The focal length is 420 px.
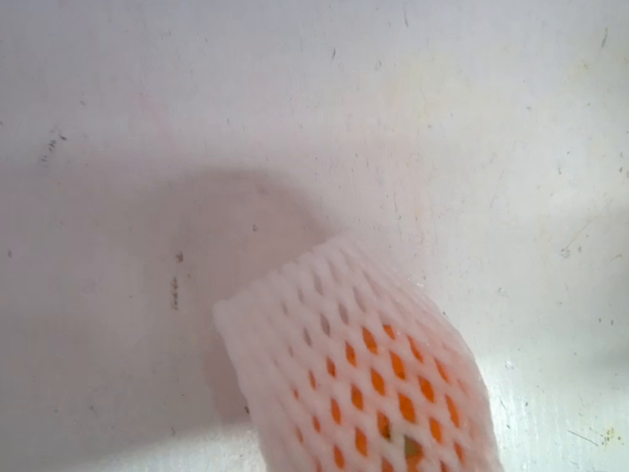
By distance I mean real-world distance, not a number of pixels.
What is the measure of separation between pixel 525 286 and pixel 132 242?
5.98 inches

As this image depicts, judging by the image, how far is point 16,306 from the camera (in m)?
0.142

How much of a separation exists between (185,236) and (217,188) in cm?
1.8

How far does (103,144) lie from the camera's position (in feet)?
0.487

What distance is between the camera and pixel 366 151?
6.38 inches

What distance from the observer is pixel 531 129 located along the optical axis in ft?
0.575

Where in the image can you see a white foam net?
(374, 415)

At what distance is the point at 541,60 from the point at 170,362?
0.188 meters

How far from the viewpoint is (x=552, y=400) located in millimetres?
171

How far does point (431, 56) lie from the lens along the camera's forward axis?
0.553 feet

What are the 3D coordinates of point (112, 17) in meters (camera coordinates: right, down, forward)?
(-0.061, -0.063, 0.151)

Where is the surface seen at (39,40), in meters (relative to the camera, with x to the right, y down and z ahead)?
(-0.080, -0.054, 0.148)

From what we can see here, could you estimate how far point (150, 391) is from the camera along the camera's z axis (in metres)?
0.146

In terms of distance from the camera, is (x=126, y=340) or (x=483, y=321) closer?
(x=126, y=340)

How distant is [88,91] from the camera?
0.149m

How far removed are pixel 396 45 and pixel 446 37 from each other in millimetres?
23

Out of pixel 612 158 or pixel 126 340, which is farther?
pixel 612 158
